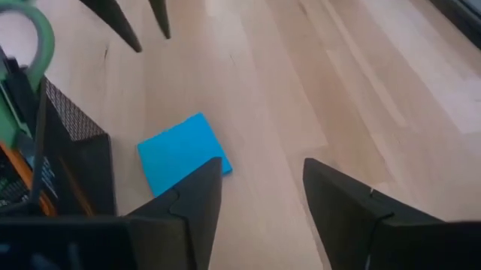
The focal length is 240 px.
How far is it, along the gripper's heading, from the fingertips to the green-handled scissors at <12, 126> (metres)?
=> 0.06m.
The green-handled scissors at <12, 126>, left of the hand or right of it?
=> My answer: left.
